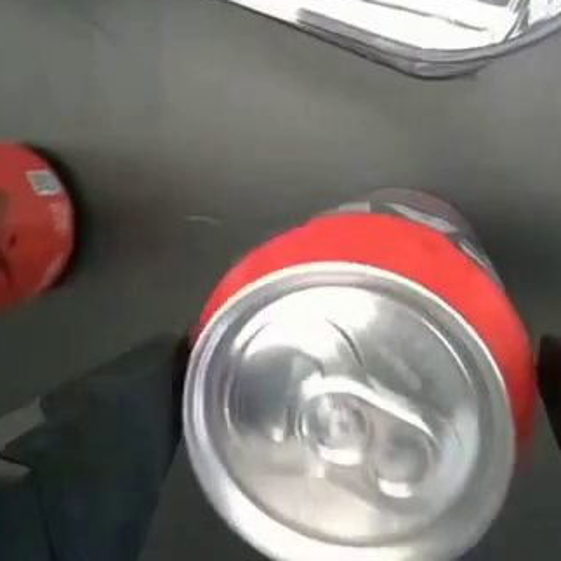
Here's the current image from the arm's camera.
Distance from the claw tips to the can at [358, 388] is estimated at 2.0 centimeters.
